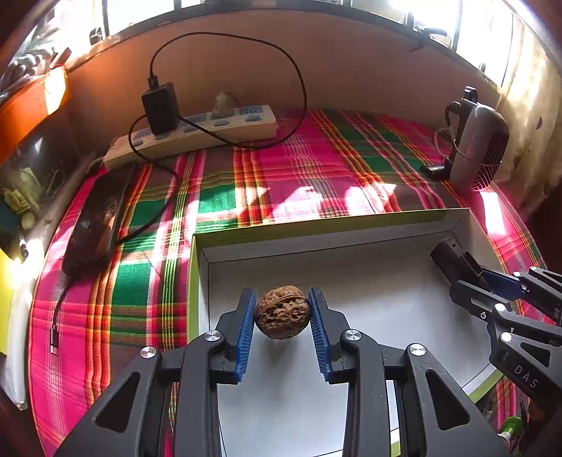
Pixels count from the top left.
[request] If I'm looking through this camera, how far away is the walnut at pixel (283, 311)? Roughly is fine.
[reply] about 10 cm
[request] Which is at less depth: the spot at pixel (305, 252) or the spot at pixel (299, 366)?
[reply] the spot at pixel (299, 366)
[request] Give the depth of the white tray at pixel (355, 243) relative to the camera. Roughly is fine.
[reply] about 16 cm
[request] What's the range from the camera to the spot at pixel (461, 304)? Roughly is fine.
[reply] about 12 cm
